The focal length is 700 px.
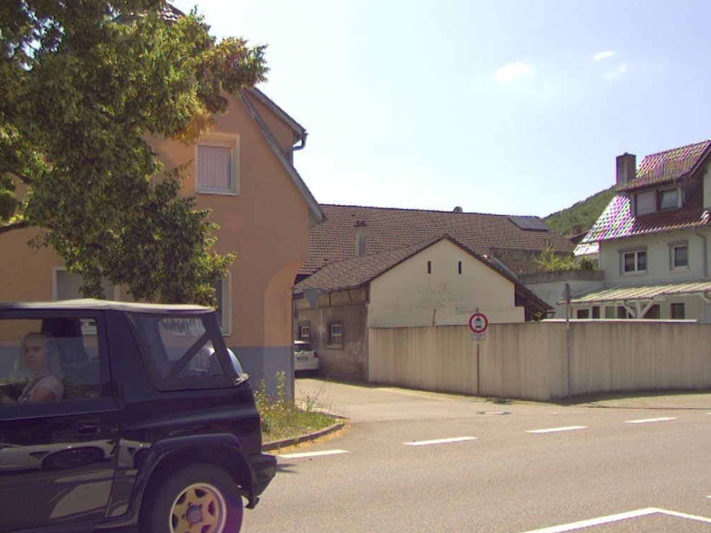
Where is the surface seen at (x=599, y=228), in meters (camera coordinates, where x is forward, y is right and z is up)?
(40.67, 12.82, 1.84)

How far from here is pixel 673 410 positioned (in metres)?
15.7

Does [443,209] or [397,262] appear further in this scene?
[443,209]

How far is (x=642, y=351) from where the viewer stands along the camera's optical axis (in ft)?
71.1

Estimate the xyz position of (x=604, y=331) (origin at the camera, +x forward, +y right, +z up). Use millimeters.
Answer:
(20958, 6825, -1815)

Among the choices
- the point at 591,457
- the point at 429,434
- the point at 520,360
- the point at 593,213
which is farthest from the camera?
the point at 593,213

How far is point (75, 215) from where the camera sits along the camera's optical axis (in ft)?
25.4

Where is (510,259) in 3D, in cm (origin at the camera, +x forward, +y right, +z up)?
(4523, 922, 33)

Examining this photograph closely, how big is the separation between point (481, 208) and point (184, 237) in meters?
43.0

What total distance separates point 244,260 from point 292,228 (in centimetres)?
149

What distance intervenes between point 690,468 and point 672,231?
104 ft

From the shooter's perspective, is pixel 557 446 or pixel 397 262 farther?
pixel 397 262

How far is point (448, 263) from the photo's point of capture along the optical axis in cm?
2925

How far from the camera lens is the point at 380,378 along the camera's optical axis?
85.4 ft

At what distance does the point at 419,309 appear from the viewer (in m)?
28.4

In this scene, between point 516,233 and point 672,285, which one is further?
point 516,233

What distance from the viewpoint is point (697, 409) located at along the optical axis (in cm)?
1579

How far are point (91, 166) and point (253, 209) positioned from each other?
904cm

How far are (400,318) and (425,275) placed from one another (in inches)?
77.6

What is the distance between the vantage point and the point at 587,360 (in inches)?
811

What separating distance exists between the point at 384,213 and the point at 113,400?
140ft

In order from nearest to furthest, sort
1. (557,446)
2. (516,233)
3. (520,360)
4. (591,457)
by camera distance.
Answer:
(591,457) < (557,446) < (520,360) < (516,233)

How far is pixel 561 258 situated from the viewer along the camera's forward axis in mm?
40039
